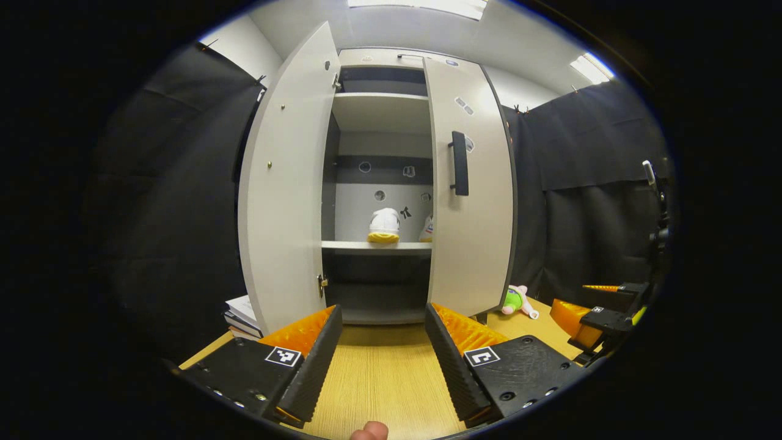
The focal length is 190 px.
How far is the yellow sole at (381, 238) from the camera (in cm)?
38.0
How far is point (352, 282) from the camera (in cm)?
62.2
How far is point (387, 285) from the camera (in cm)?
60.5
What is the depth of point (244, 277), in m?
0.16
